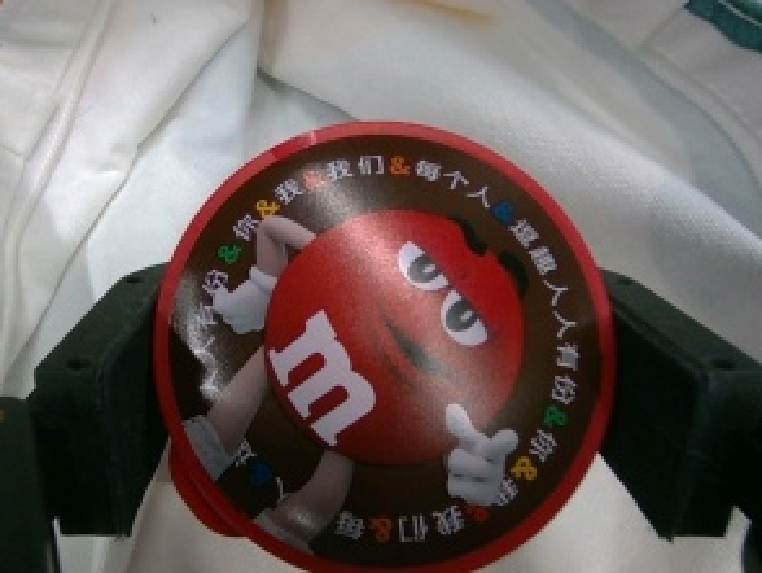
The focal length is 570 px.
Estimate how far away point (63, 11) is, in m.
0.18
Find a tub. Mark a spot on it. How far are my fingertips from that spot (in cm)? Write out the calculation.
Where the fingertips would meet: pixel (367, 294), depth ≈ 11.2 cm
Tub: pixel (384, 340), depth ≈ 7.9 cm
Ahead = object depth − fingertip depth = 7.9 − 11.2 = -3.3 cm
Right of the fingertips ≈ 0.0 cm
Down from the fingertips ≈ 0.5 cm
Distance = √(ahead² + right² + down²) = √((-3.3)² + 0.0² + 0.5²) = 3.3 cm
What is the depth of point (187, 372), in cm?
7.9
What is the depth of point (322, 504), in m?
0.08
